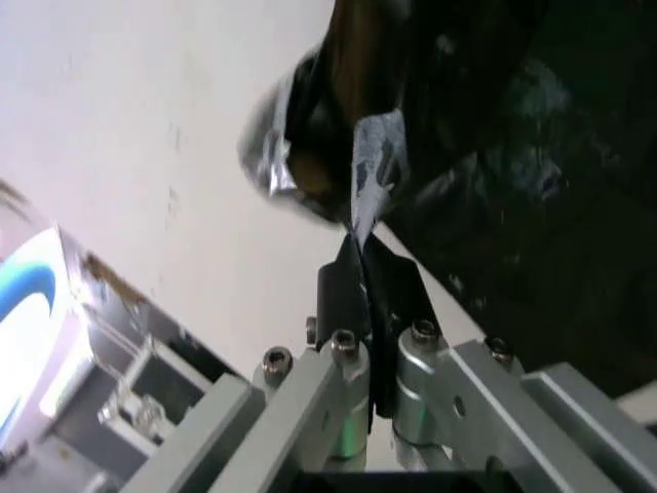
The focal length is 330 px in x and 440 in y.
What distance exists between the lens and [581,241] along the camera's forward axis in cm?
25.1

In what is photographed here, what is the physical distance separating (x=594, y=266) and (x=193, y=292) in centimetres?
61.5

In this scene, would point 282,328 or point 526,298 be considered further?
point 282,328

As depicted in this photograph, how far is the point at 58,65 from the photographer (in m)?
0.439

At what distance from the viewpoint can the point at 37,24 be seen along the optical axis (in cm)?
41.4

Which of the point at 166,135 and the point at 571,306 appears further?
the point at 166,135

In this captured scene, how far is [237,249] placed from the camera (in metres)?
0.519

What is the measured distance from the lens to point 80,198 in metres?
0.607

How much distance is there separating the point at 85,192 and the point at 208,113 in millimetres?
357

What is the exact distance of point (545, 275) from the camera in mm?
274

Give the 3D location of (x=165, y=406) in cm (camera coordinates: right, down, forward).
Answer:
(-53.0, 38.9, 109.7)

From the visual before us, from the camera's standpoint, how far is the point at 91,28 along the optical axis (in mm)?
386

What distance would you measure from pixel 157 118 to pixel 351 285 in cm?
40.3

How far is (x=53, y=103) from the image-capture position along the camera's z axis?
485 millimetres

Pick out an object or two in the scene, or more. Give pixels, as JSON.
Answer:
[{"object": "garbage bag", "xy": [374, 165]}]

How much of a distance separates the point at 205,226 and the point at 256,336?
0.217m

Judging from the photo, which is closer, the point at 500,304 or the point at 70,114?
the point at 500,304

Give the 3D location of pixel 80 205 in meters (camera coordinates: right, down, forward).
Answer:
(-0.460, -0.060, 0.620)
